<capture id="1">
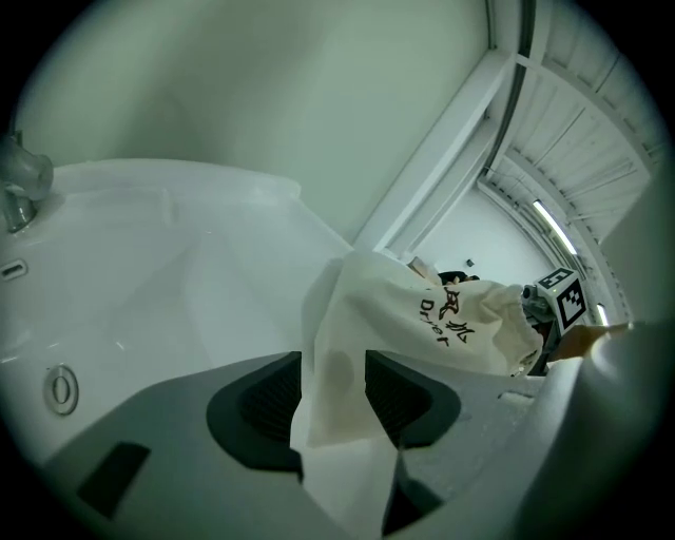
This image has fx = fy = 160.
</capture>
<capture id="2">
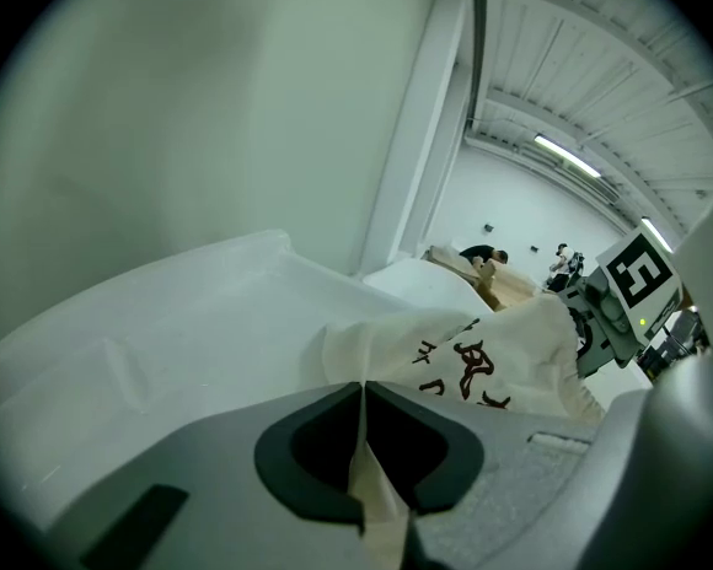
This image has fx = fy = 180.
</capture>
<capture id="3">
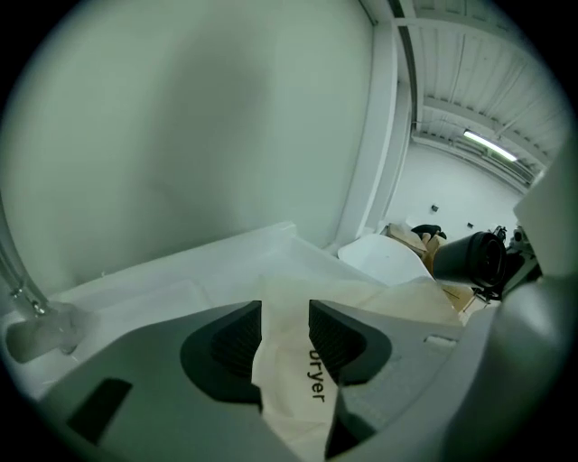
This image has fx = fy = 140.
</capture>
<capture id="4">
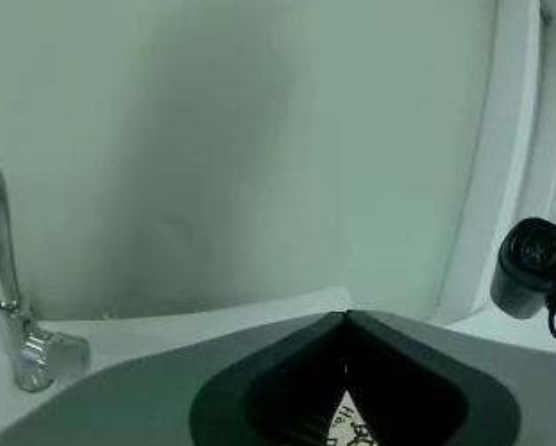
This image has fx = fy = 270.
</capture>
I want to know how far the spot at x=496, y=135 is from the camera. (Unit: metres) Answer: 0.867 metres
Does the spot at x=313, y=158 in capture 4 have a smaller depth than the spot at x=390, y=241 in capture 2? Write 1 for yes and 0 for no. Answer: 1
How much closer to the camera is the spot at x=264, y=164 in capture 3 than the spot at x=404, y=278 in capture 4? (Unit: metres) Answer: 0.519 metres
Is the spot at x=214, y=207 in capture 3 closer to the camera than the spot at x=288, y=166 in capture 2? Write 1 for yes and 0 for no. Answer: 1
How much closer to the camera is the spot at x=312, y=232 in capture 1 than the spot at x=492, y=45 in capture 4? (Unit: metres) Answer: 0.493 metres
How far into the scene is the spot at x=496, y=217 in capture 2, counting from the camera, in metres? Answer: 3.153 metres
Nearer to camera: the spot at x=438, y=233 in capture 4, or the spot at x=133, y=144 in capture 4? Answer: the spot at x=133, y=144 in capture 4
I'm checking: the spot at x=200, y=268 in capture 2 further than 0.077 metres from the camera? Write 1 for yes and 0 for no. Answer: 1
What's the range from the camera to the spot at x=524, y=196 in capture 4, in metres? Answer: 1.431 metres
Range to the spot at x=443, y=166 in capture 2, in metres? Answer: 1.584 metres
